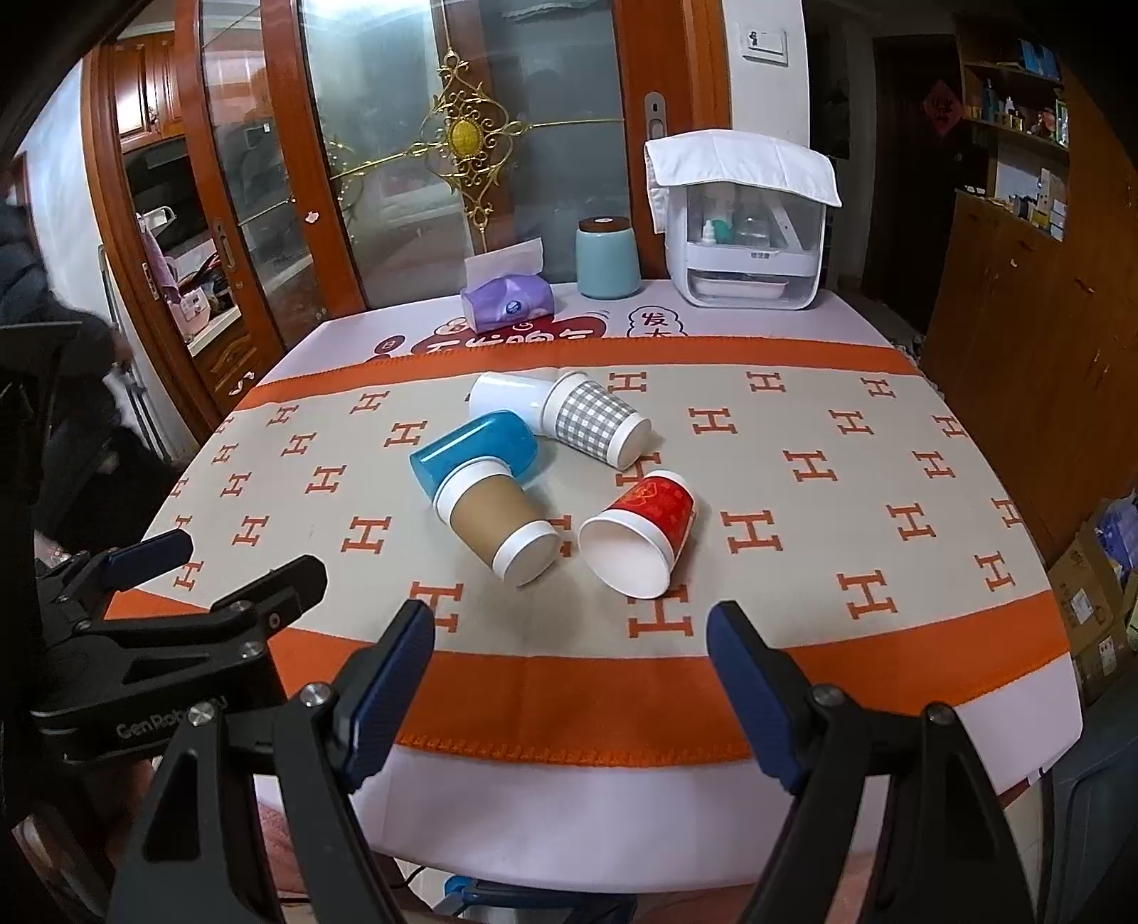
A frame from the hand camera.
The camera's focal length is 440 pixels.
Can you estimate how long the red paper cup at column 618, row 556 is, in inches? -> 3.5 inches
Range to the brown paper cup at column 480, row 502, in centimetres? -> 30.9 centimetres
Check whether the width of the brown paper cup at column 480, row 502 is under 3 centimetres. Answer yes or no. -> no
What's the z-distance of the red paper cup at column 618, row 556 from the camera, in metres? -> 0.310 metres
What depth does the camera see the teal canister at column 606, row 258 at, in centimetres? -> 64.1 centimetres
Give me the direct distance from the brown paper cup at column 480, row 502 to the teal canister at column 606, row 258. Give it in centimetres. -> 52.6 centimetres
